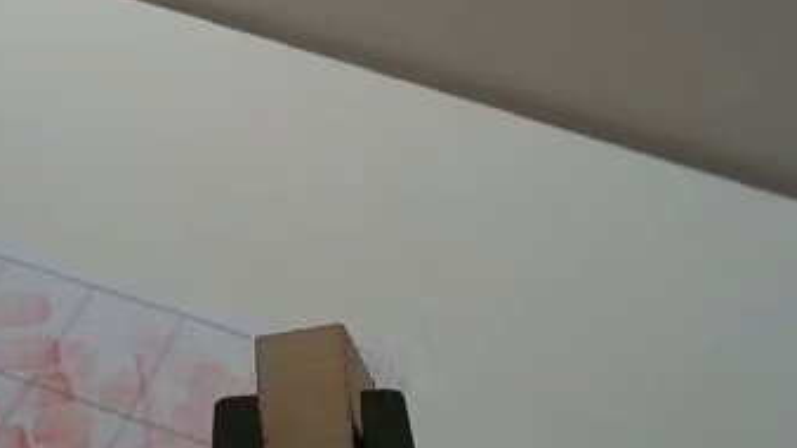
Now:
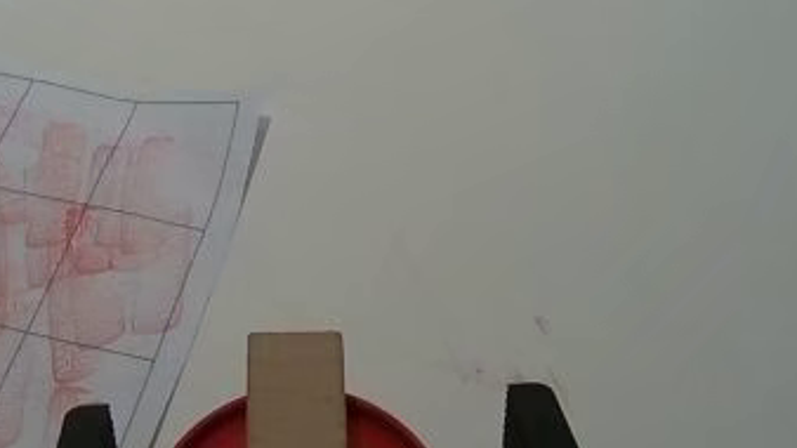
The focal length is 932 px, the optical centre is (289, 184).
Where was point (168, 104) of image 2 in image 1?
hidden
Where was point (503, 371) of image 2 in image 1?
out of view
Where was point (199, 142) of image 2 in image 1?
hidden
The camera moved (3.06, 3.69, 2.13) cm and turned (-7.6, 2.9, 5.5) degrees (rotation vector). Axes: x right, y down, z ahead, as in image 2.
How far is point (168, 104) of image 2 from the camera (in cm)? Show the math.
Same point in image 1: hidden, so can't triangulate
Depth ≈ 26.9 cm
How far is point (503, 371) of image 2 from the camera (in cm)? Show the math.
Same point in image 1: out of view, so can't triangulate
Depth ≈ 22.0 cm
